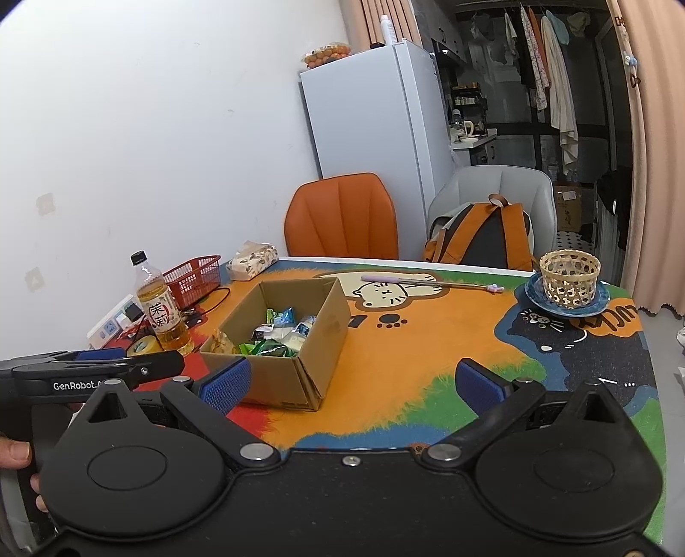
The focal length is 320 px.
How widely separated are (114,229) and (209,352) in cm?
65.7

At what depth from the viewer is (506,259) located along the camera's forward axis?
2.693ft

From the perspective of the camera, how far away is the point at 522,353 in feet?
1.36

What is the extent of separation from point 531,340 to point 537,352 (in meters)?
0.03

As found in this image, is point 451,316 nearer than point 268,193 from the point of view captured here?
Yes

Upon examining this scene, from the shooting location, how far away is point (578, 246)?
2181 millimetres

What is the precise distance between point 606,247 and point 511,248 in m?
1.22

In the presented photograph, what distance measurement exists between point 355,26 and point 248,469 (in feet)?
6.75

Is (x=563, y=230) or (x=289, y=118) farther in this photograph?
(x=563, y=230)

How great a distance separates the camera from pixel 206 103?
0.95 metres

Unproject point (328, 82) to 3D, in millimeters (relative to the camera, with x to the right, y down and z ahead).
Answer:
(-100, -889, 1221)

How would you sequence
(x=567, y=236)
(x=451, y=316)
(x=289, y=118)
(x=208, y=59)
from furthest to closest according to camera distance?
(x=567, y=236) → (x=289, y=118) → (x=208, y=59) → (x=451, y=316)

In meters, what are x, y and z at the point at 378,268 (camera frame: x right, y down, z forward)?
(0.066, -0.037, 0.781)

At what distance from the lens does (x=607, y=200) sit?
51.72 inches

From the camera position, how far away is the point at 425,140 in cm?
117.5

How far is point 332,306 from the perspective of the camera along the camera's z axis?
484mm

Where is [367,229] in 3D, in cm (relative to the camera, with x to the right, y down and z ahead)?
(7.1, -22.7, 133.7)

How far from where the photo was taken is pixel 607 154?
2226 mm

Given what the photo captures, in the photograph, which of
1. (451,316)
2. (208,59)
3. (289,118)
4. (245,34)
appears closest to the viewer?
(451,316)

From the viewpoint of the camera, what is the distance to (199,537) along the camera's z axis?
32mm

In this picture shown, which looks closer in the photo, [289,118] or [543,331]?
[543,331]

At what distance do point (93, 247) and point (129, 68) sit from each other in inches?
23.14

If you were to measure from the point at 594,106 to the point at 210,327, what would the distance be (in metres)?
3.54
